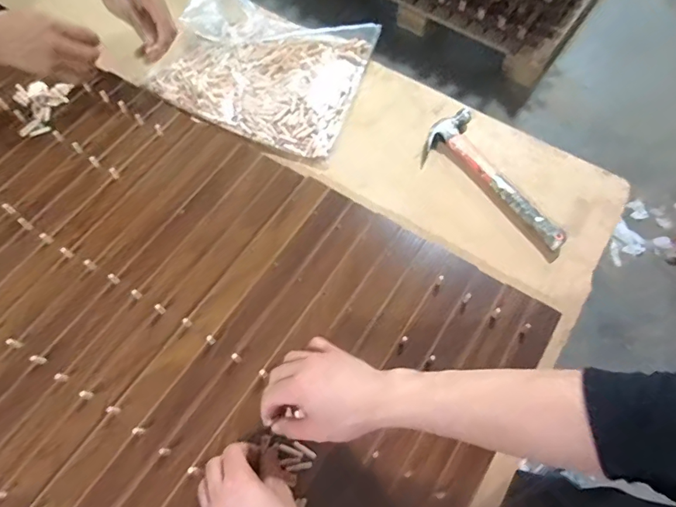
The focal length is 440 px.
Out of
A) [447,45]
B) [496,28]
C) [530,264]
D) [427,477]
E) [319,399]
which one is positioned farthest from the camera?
[447,45]

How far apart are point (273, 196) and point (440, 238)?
24.5cm

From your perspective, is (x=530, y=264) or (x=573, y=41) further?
(x=573, y=41)

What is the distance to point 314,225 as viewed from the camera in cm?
61.6

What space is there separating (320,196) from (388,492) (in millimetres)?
389

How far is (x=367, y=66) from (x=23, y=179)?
0.559m

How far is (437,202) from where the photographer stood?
656 millimetres

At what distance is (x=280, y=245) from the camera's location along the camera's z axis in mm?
604

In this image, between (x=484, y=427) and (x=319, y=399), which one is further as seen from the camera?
(x=319, y=399)

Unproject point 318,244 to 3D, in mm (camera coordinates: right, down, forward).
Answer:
(-27, -12, 604)

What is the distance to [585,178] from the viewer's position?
2.186ft

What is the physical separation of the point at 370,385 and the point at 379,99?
503 mm

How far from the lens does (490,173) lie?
65.4cm

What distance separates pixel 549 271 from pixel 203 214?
0.488 m

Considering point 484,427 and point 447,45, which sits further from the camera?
point 447,45

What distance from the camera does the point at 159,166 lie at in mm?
649

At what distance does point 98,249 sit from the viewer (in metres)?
0.608

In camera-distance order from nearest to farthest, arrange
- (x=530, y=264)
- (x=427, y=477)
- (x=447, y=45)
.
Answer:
(x=427, y=477) → (x=530, y=264) → (x=447, y=45)

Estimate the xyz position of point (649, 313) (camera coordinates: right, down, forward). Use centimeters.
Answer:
(107.2, 20.7, 149.5)

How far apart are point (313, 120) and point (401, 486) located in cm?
52.6

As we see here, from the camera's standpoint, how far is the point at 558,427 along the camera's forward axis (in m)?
0.346

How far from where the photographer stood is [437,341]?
1.788 feet

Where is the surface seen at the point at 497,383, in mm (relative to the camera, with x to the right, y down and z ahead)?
(140, 114, 378)
